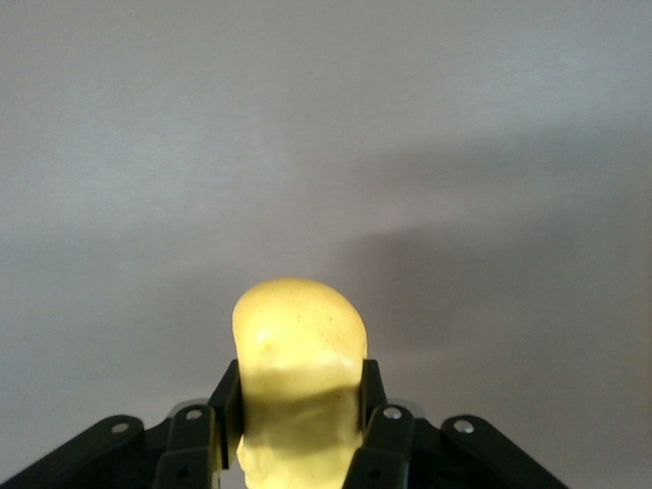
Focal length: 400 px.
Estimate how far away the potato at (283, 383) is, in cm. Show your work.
Actual size ≈ 4.3 cm
Opposite edges: (241, 383), (359, 383)
Apparent size = 359 − 241 = 118 px
Depth = focal length × actual size / apparent size = 400 × 4.3 / 118 = 14.6 cm
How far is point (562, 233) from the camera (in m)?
0.280
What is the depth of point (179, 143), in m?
0.276
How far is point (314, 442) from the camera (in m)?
0.140
